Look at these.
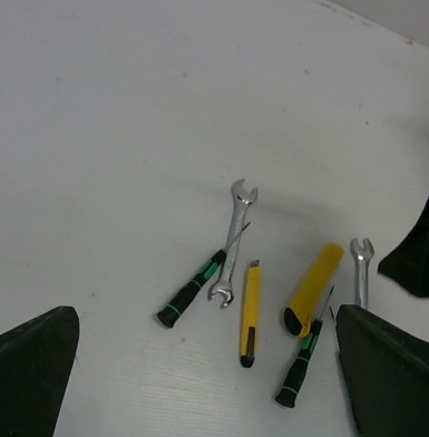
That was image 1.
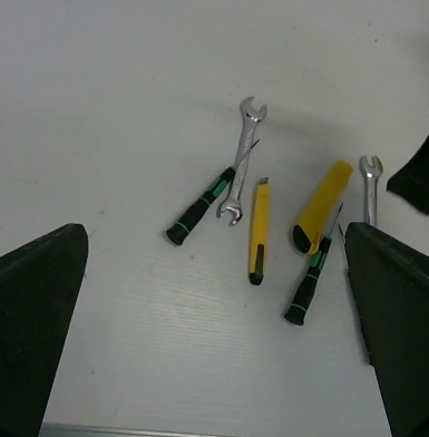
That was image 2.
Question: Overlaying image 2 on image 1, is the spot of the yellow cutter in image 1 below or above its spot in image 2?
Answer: Below.

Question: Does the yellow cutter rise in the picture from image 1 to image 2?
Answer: Yes.

